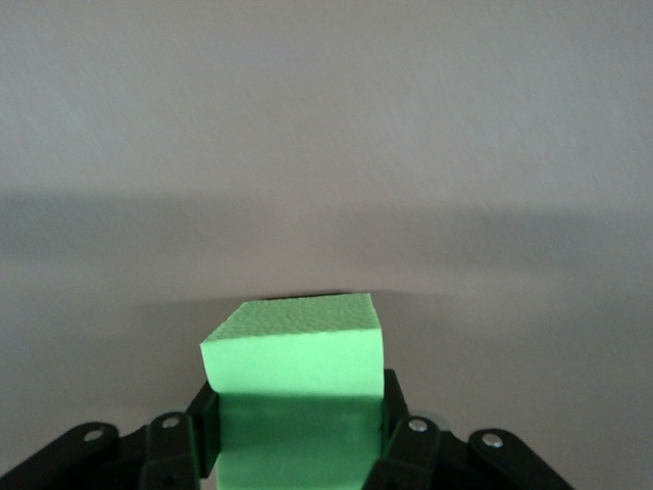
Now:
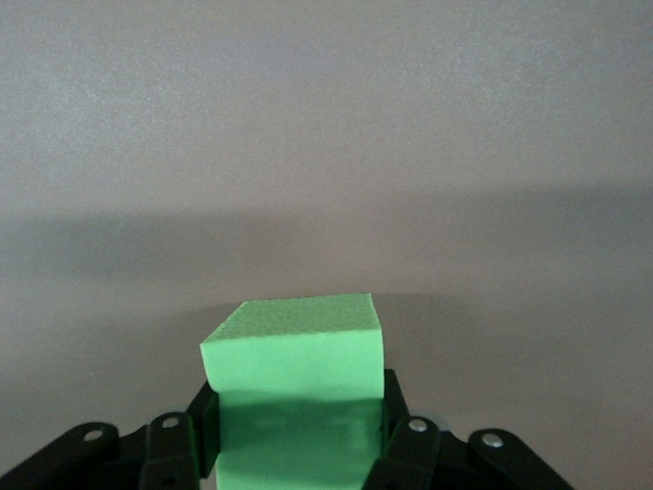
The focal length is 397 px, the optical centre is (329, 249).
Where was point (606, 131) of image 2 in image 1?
[622, 397]
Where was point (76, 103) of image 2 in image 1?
hidden
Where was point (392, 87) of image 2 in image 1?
[474, 359]
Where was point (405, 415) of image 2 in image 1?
on the gripper
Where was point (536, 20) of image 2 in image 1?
[580, 322]
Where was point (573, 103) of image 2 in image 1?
[601, 377]
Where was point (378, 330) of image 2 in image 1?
moved
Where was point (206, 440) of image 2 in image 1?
on the gripper
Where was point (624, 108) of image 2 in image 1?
[635, 383]
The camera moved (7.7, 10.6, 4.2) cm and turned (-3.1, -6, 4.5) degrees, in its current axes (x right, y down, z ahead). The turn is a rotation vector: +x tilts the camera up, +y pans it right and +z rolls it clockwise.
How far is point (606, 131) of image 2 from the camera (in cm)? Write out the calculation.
In image 1: (622, 397)
Lens distortion: small
Corrected for the turn = (622, 397) rotated by (3.1, 6, -4.5) degrees = (697, 359)
Parallax in y = 359 - 131 = 228 px
Pixels from centre = 359 - 249 = 110 px
Depth = (focal length × move down - pixels from centre × move ahead) / parallax = (397 × 10.6 - 110 × 4.2) / 228 = (4208.2 - 462) / 228 = 3746.2 / 228 = 16.4 cm
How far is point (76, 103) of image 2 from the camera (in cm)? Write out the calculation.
In image 1: hidden, so can't triangulate
Estimated depth ≈ 16.3 cm
